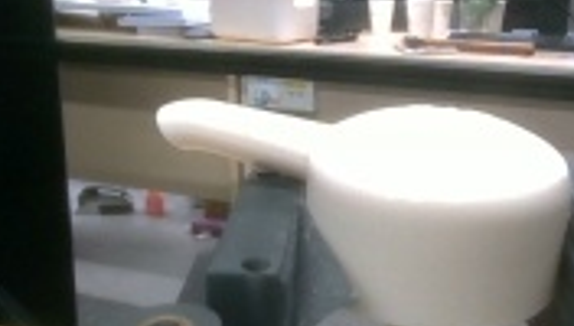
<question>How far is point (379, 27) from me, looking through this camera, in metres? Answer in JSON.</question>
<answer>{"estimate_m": 1.92}</answer>
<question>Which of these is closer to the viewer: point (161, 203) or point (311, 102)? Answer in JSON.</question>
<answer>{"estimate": "point (311, 102)"}</answer>
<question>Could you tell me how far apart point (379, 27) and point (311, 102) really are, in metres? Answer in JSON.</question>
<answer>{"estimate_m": 0.37}</answer>
